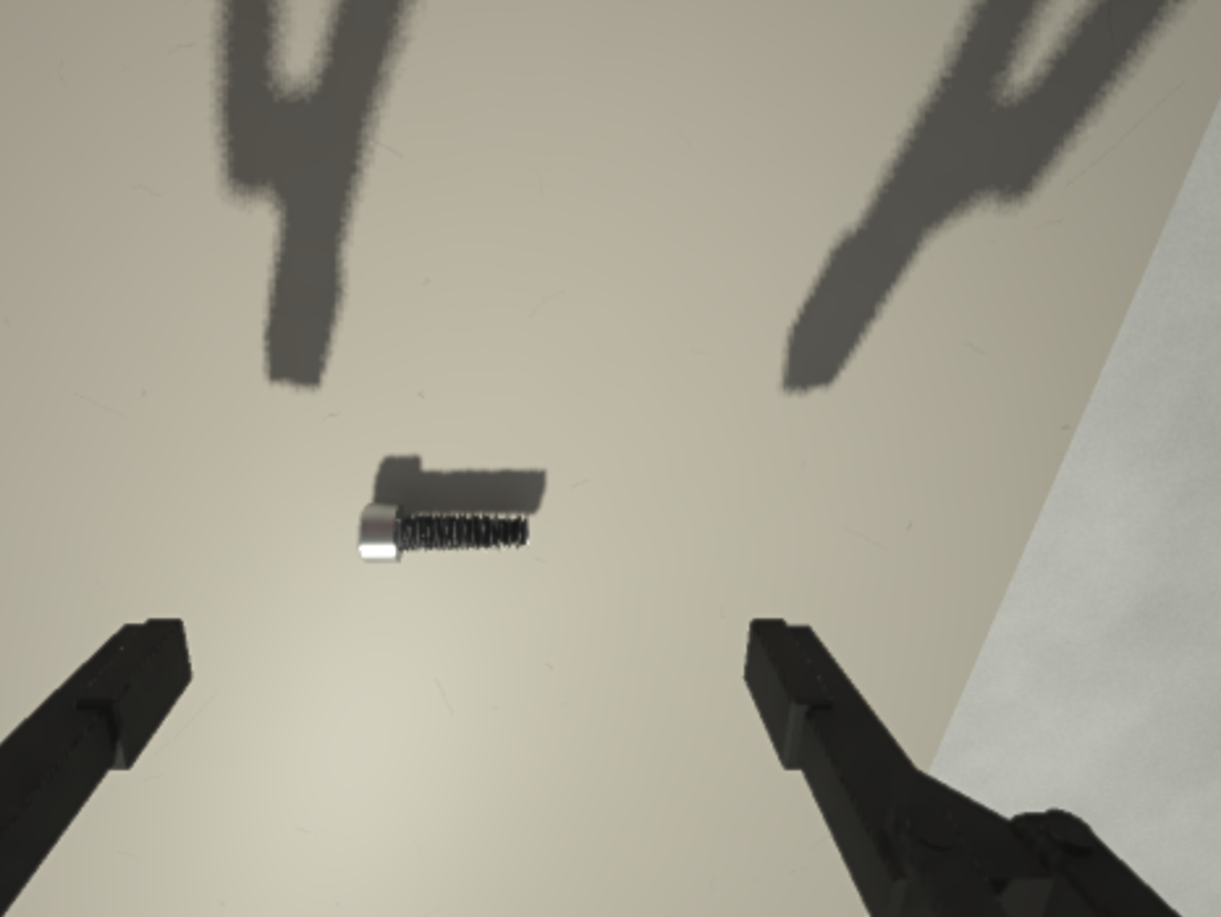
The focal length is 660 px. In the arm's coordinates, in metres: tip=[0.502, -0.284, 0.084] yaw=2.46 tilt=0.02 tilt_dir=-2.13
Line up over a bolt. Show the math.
Bolt: pixel (431, 533)
Going straight down, the gripper lands at: (484, 537)
Offset right in the picture ≈ -0.010 m
Offset up in the picture ≈ 0.006 m
Picture right, in the arm's axes = (cos(yaw), sin(yaw)) = (cos(2.46), sin(2.46)) = (-0.777, 0.630)
Picture up, in the arm's axes = (-sin(yaw), cos(yaw)) = (-0.630, -0.777)
Move = offset right × picture right + offset up × picture up = -0.010 × (-0.777, 0.630) + 0.006 × (-0.630, -0.777) = (0.004, -0.011) m
Goal = tip + move = (0.502, -0.284) + (0.004, -0.011) = (0.506, -0.295) m
Distance to move = √(0.004² + (-0.011)²) = 0.012 m
Lined up already (within 0.02 m)? 0.012 < 0.02, so yes
